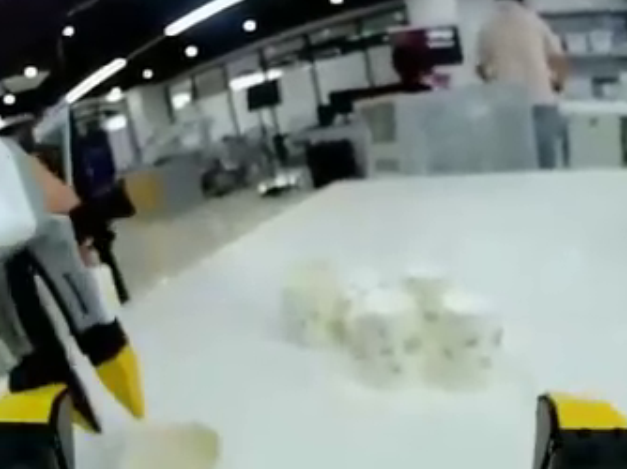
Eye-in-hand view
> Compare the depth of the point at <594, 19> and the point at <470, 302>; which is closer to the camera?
Should be the point at <470, 302>.
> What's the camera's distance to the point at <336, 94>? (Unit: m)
Its depth is about 4.7 m.
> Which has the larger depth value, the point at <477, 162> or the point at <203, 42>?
The point at <203, 42>, it's more distant.
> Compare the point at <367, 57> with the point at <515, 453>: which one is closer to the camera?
The point at <515, 453> is nearer the lens.
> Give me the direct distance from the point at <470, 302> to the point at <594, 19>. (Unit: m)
That's roughly 5.0 m.
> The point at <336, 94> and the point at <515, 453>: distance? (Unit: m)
Roughly 4.9 m in a straight line.
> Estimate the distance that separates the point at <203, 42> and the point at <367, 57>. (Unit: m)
That's roughly 2.3 m.
